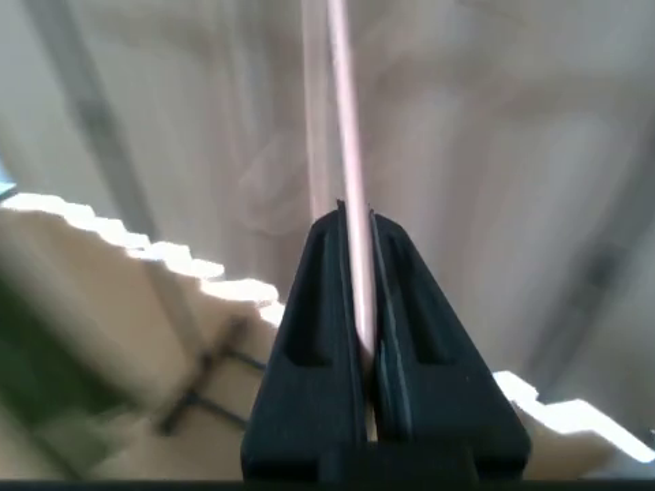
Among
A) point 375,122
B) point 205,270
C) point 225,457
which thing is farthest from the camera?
point 205,270

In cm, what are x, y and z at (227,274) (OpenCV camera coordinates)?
(-30.8, 9.0, 136.0)

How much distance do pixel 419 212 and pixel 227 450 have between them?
28.36 inches

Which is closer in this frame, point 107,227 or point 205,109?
point 205,109

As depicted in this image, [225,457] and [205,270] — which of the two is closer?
[225,457]

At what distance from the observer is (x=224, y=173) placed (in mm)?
1027

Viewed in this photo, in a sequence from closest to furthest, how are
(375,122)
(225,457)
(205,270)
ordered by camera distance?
(375,122) < (225,457) < (205,270)

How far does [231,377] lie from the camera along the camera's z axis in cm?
117.1

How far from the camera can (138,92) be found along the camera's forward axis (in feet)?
3.115

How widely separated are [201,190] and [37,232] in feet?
2.807

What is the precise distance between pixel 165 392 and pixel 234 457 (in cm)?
26.0

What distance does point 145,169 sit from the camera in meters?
1.121

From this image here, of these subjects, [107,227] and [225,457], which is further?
[107,227]

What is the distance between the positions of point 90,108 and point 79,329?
0.663 meters

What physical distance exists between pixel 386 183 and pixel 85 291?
1048 millimetres

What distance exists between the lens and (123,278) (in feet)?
4.602

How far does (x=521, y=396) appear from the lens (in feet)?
3.544

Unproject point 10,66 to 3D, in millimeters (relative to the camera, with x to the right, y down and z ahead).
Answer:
(-751, -425, 1024)

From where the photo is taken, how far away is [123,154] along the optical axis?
111.1 cm

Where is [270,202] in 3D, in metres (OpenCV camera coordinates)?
(-0.134, -0.102, 1.053)

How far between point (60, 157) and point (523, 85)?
3.883 feet

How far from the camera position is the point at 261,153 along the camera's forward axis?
948mm

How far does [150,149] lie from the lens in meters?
1.067
